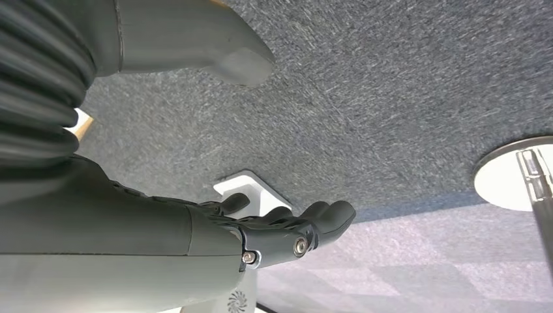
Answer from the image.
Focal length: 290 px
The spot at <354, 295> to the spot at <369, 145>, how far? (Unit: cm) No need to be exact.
Roughly 162 cm.
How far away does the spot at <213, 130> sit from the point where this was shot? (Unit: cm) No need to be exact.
Roughly 124 cm.
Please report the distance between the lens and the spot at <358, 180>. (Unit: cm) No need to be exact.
Roughly 119 cm.
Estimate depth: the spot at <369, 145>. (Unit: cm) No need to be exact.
Roughly 103 cm.
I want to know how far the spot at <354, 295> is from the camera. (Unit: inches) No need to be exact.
Roughly 86 in.
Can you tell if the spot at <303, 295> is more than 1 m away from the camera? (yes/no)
Yes.
